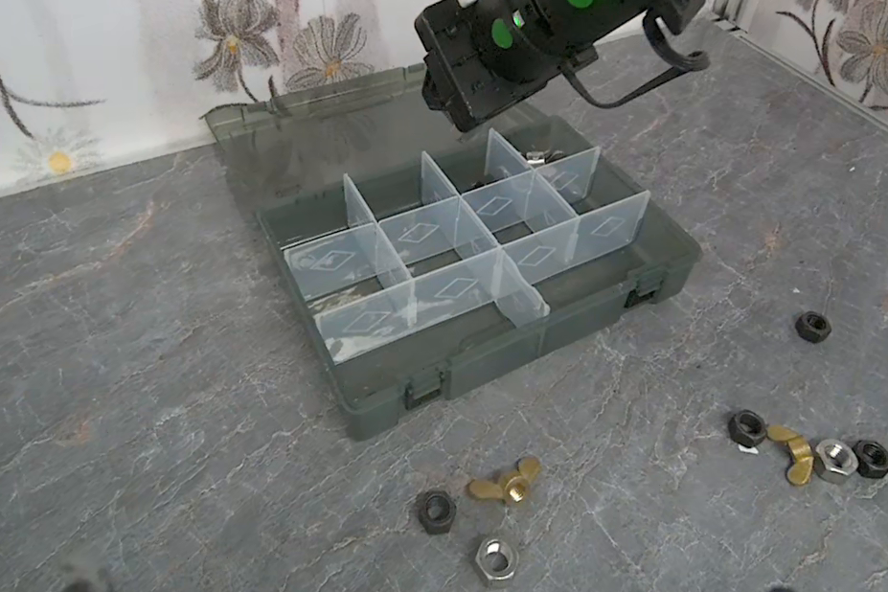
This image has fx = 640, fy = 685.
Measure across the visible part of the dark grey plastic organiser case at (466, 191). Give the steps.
Actual span ≈ 30.3 cm
Opposite edges: (281, 278), (582, 137)
Span in pixels = √((582 − 281)² + (278 − 137)²) = 332 px
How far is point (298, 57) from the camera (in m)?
0.692
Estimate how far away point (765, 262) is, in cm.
55.7
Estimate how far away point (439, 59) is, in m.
0.360
